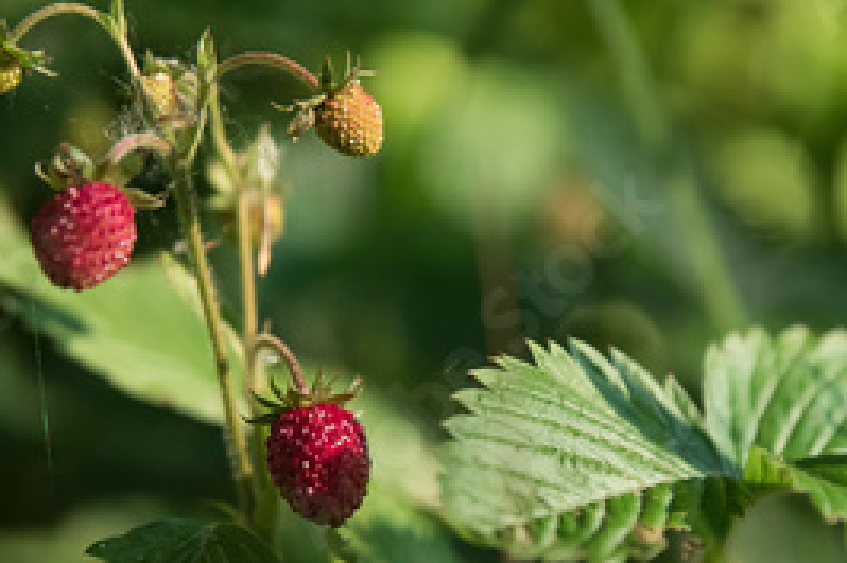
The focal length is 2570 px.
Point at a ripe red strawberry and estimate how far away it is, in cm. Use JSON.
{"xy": [320, 462], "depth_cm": 25.1}
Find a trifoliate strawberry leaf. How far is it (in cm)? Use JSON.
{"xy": [730, 456], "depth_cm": 28.2}
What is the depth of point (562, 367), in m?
0.272
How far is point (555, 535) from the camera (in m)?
0.262
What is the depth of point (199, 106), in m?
0.257
